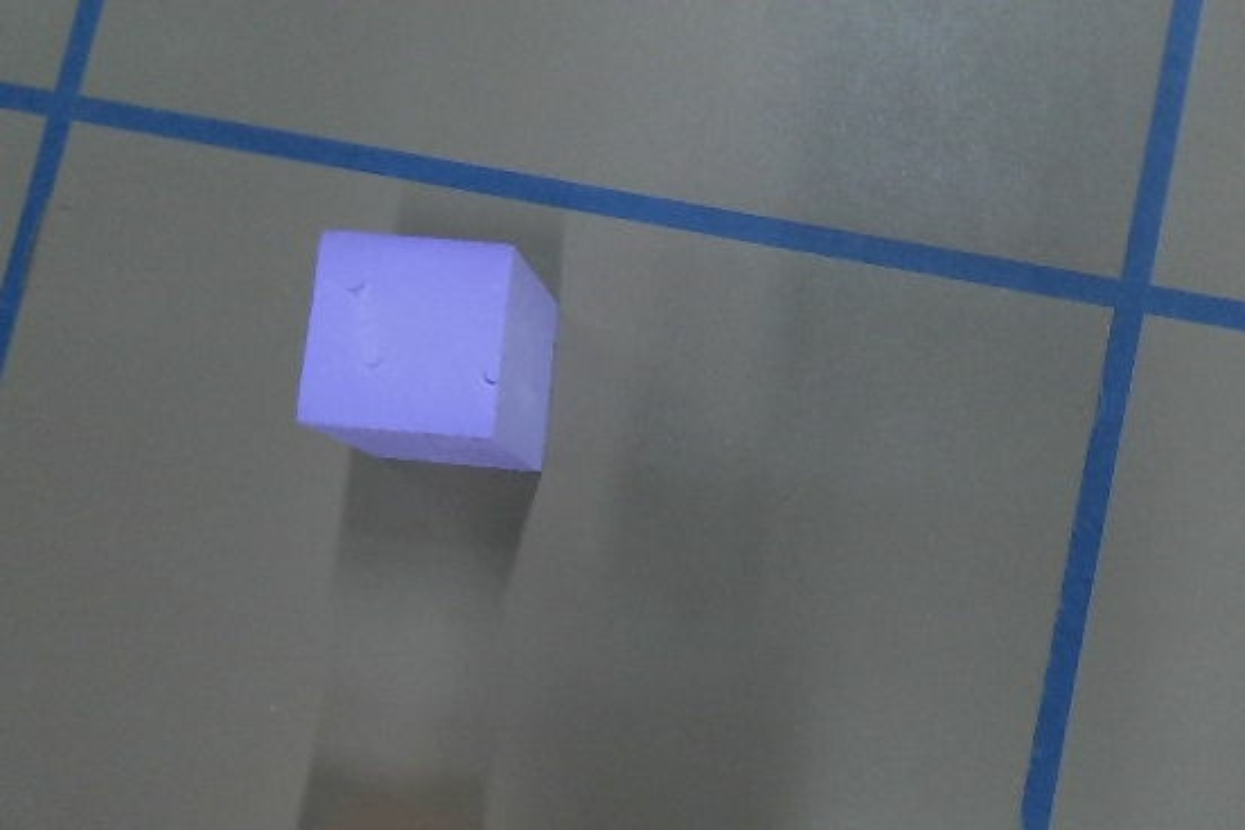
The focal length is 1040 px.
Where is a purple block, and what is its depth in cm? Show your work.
Location: (434, 332)
Opposite edges: (308, 337), (548, 360)
Span in pixels = √((548 - 308)² + (360 - 337)²) = 241 px
True span ≈ 7.7 cm
Depth = focal length × true span / span in pixels = 1040 × 7.7 / 241 = 33.2 cm
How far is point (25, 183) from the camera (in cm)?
39.5
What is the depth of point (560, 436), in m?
0.372
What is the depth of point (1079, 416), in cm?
35.9
